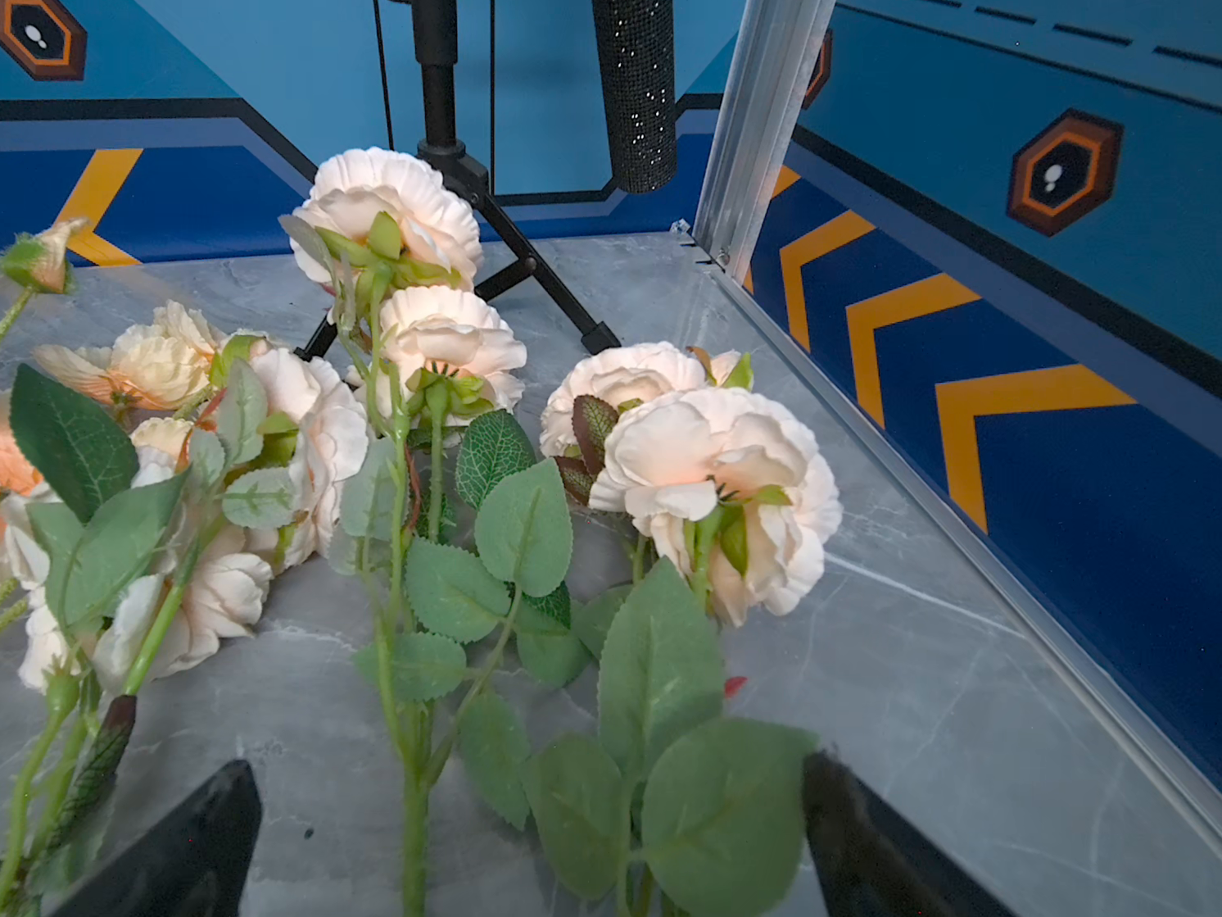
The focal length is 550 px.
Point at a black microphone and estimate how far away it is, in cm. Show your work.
Location: (626, 70)
Opposite edges: (602, 94), (674, 91)
Apparent span = √((674 - 602)² + (94 - 91)²) = 72 px
Real span ≈ 4.1 cm
Depth = focal length × real span / apparent span = 550 × 4.1 / 72 = 31.3 cm
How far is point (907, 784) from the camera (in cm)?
17.1
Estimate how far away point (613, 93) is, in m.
0.307
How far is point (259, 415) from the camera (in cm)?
18.8
